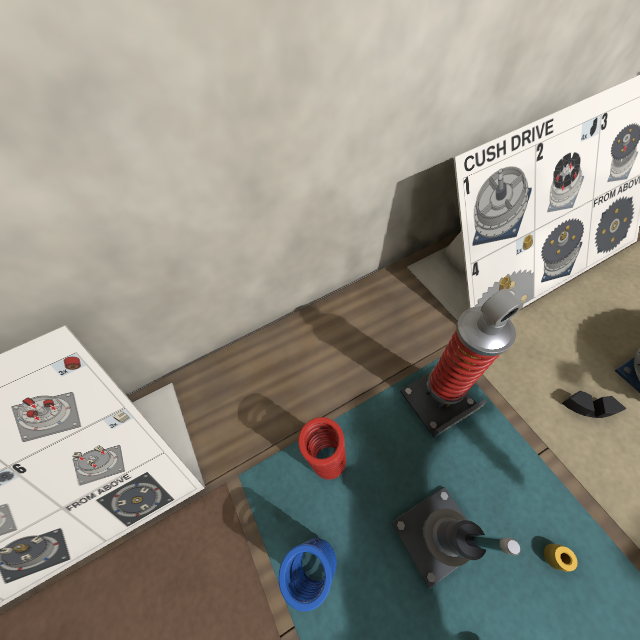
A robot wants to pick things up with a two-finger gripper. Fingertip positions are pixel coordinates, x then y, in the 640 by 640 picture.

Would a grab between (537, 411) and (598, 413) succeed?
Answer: No

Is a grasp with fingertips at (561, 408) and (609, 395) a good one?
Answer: Yes

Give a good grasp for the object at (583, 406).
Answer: [[592, 394], [604, 423]]

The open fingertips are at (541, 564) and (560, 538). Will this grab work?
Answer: Yes

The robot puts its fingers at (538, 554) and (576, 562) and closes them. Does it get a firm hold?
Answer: Yes

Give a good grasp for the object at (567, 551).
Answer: [[552, 534], [561, 581]]

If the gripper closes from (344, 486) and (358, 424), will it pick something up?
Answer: No

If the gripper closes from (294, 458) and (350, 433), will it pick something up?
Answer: Yes

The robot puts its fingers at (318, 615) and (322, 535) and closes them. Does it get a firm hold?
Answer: Yes

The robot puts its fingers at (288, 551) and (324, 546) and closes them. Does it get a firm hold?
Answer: No

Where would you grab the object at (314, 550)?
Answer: [[286, 541], [333, 606]]

